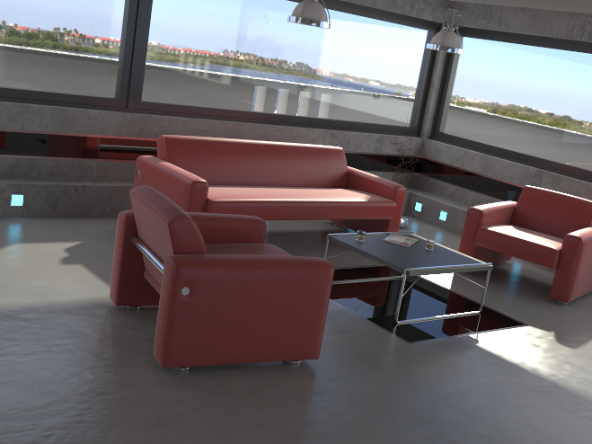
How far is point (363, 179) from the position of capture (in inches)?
338

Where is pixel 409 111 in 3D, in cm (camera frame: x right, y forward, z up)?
(150, 1050, 146)

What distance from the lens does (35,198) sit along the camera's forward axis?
7296 mm

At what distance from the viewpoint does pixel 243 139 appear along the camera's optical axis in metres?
8.02

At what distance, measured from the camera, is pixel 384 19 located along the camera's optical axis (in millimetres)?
9741

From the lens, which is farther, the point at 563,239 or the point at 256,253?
the point at 563,239

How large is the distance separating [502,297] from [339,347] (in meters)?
2.43

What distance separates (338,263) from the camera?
7417mm

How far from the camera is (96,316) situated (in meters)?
5.20

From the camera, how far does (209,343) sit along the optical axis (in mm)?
4562

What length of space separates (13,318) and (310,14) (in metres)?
3.58

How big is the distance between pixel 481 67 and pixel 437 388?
6.13 m

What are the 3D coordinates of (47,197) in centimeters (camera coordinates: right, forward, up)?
(-227, 736, 22)

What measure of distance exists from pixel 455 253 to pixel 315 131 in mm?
3220

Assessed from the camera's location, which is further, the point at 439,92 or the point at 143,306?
the point at 439,92

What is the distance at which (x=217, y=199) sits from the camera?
6856 mm

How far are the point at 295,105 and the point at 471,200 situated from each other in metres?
2.55

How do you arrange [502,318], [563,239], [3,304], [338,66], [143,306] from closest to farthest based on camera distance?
[3,304] < [143,306] < [502,318] < [563,239] < [338,66]

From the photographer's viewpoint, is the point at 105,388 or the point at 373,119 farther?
the point at 373,119

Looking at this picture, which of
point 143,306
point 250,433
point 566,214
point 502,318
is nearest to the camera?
point 250,433

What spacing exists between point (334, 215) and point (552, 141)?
3.19 metres

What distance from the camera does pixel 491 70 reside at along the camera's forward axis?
32.6ft

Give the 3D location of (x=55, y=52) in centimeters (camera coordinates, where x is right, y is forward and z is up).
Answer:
(-223, 752, 157)
